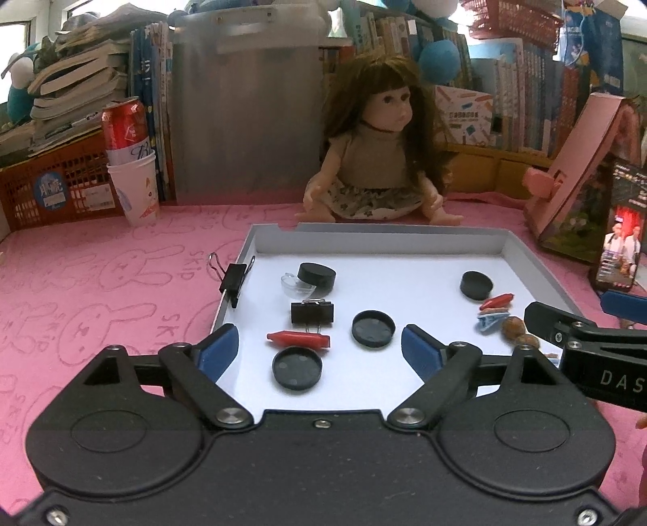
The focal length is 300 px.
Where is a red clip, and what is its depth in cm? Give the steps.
Pixel: (298, 339)
Opposite edges: (266, 336), (330, 343)
Size in the image = √((330 - 266)² + (343 - 336)²) = 64 px
Physical size ≈ 4.7 cm
Depth = focal length · physical size / size in the image = 300 · 4.7 / 64 = 22.0 cm
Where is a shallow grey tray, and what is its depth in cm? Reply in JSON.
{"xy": [380, 239], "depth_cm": 31.9}
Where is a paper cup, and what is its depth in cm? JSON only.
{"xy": [128, 162], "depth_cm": 33.3}
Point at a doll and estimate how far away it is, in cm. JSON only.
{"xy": [378, 162], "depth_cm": 38.0}
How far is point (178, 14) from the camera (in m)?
0.328
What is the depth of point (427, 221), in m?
0.393
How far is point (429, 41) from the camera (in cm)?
39.4
